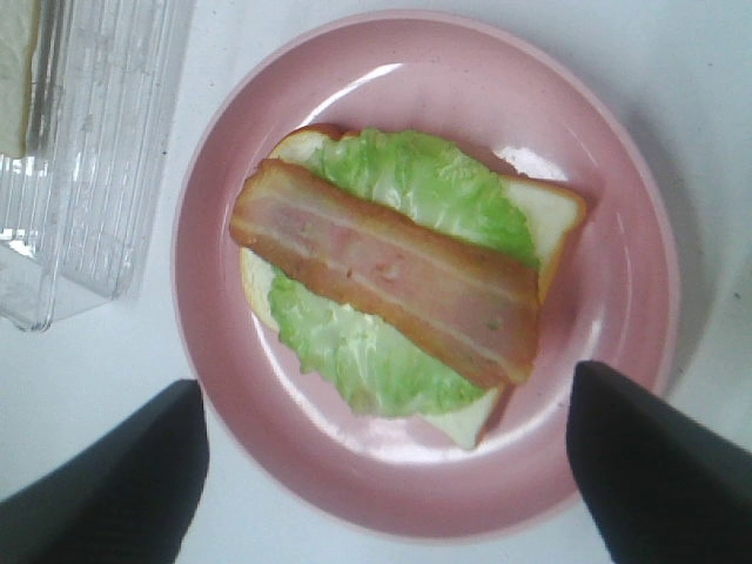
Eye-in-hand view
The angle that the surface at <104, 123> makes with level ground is 0°.
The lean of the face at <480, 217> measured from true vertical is 86°.
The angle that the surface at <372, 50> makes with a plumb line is 37°.
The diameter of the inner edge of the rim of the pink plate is 19.7cm.
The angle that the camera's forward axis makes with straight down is 26°.
